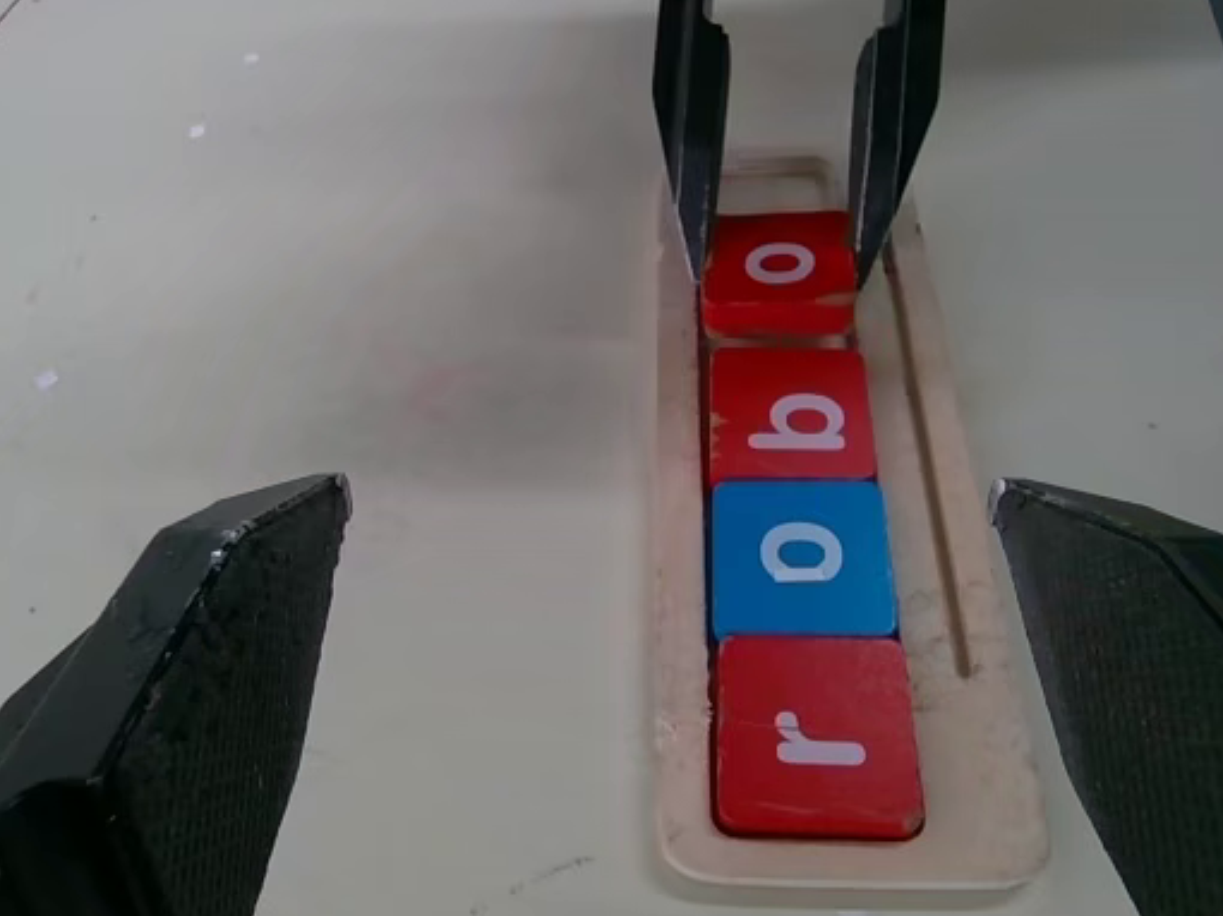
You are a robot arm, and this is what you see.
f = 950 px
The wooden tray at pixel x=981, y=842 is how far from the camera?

Maybe 0.140 m.

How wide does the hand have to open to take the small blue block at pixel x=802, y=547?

My estimate is 0.030 m.

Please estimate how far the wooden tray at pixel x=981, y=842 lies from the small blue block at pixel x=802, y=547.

About 0.053 m apart.

